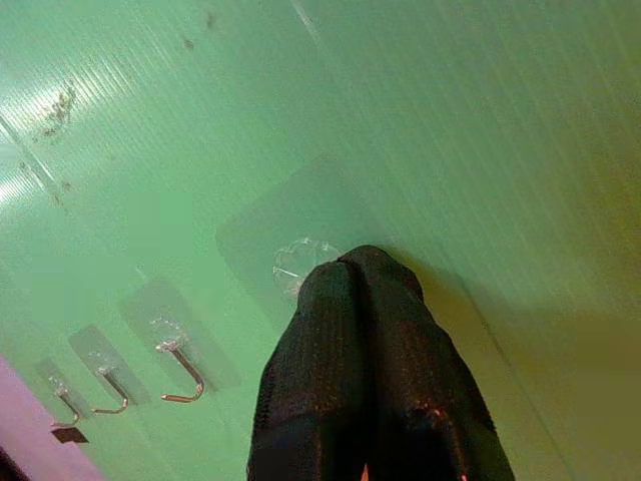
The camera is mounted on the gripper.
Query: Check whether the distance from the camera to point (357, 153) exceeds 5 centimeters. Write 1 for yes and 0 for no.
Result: 1
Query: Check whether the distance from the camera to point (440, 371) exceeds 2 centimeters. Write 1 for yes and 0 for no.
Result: 1
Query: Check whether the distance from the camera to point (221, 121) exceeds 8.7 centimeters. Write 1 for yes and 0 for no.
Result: 1
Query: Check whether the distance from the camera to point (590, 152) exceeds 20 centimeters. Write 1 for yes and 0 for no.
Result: 0
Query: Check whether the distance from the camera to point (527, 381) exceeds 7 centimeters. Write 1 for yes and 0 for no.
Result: 1
